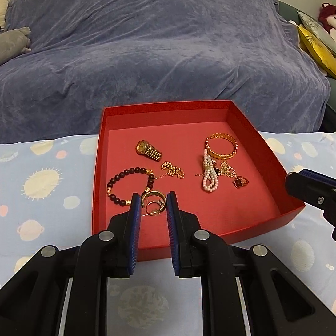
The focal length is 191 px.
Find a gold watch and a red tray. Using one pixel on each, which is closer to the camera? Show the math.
Gold watch: pixel (148, 149), depth ≈ 29.3 cm
Red tray: pixel (265, 224), depth ≈ 16.9 cm
Depths: 16.9 < 29.3
Closer: red tray
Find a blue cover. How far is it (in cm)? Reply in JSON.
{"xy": [148, 47], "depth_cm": 73.5}
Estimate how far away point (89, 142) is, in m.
0.321
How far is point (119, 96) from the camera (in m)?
0.693
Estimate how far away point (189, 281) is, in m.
0.168
